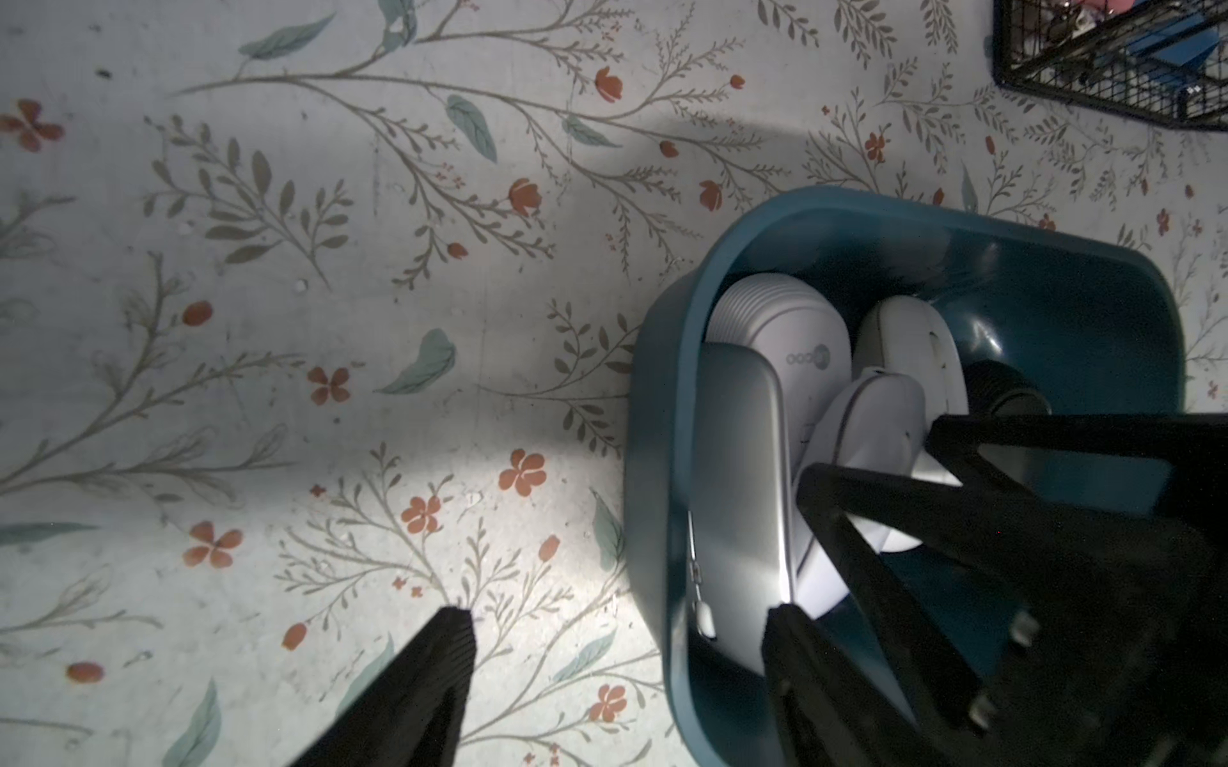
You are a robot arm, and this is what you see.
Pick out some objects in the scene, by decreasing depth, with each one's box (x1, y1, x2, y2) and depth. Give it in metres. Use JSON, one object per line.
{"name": "white plastic device", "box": [853, 296, 968, 552], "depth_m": 0.182}
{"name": "white plastic device", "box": [705, 273, 852, 471], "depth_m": 0.156}

